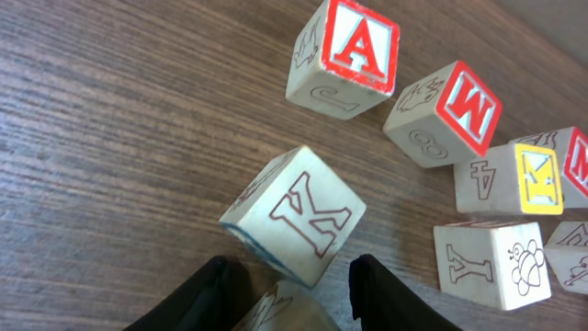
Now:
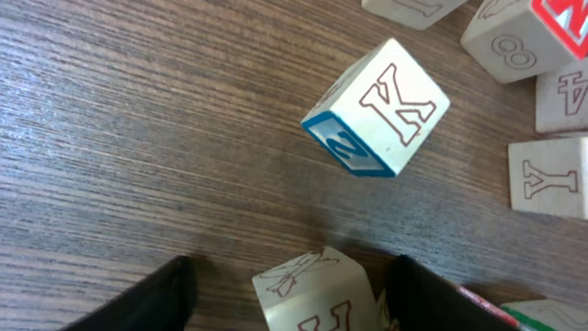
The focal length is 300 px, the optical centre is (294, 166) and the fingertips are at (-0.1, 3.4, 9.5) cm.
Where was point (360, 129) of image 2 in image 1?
[271, 244]
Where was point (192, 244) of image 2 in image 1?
out of view
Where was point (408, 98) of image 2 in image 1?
[322, 207]
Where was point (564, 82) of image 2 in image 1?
[475, 168]
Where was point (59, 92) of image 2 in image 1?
out of view
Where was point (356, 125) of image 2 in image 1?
[267, 241]
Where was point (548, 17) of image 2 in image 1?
[452, 119]
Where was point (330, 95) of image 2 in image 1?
[243, 200]
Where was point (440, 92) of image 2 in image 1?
[356, 197]
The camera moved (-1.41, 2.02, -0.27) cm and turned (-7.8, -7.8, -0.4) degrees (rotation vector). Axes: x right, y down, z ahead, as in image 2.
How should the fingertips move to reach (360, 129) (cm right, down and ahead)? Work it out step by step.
Same point in image 1: (271, 244)
Lens distortion: small
With the camera's turn undone = (271, 244) rotated by (7.8, 7.8, 0.4) degrees = (312, 201)
Parallax in y = 201 − 129 = 72 px
Pixels from centre = 201 − 166 = 35 px
Depth = (focal length × move down − pixels from centre × move ahead) ÷ parallax = (300 × 2.02 − 35 × (-0.27)) ÷ 72 = (606 − (-9.45)) ÷ 72 = 615.45 ÷ 72 = 8.5 cm
Right of the camera = (x − centre x) × depth ÷ focal length = (360 − 294) × 8.5 ÷ 300 = 1.9 cm
Down from the camera = (y − centre y) × depth ÷ focal length = (129 − 166) × 8.5 ÷ 300 = -1.0 cm
From the fingertips = (right, down, depth) − fingertips = (1.9, -1.0, 8.5) − (-0.1, 3.4, 9.5) = (2.0, -4.4, -1.0) cm
Between the fingers? no
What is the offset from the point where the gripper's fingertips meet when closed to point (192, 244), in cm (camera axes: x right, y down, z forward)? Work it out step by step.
Same point in image 1: out of view, so can't triangulate
Depth ≈ 10.1 cm
Right of the camera = (x − centre x) × depth ÷ focal length = (192 − 294) × 10.1 ÷ 300 = -3.4 cm
Down from the camera = (y − centre y) × depth ÷ focal length = (244 − 166) × 10.1 ÷ 300 = 2.6 cm
From the fingertips = (right, down, depth) − fingertips = (-3.4, 2.6, 10.1) − (-0.1, 3.4, 9.5) = (-3.3, -0.8, 0.6) cm
Between the fingers? maybe
